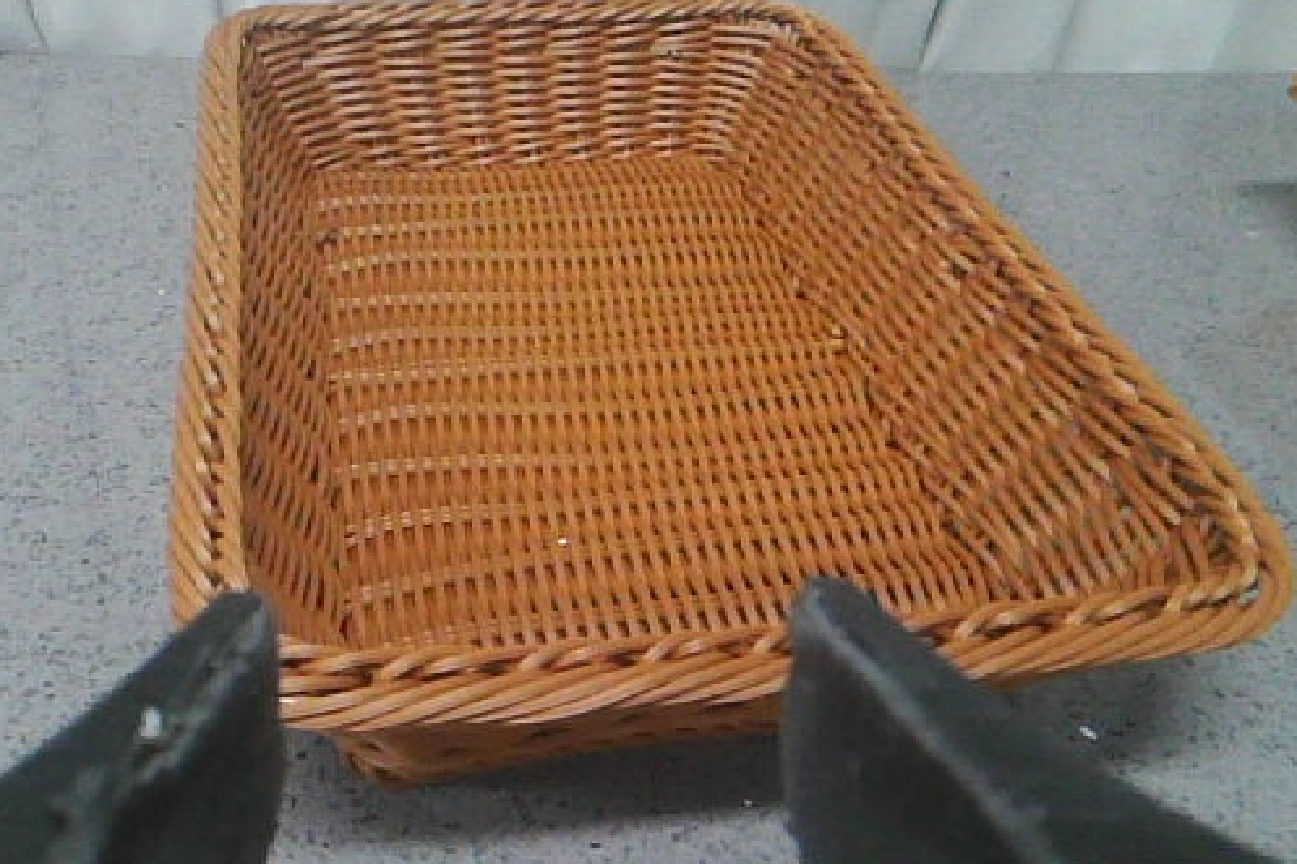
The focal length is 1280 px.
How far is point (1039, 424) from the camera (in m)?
0.352
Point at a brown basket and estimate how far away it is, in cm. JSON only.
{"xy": [609, 324], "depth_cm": 43.2}
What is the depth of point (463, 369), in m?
0.407
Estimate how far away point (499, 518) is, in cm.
35.4
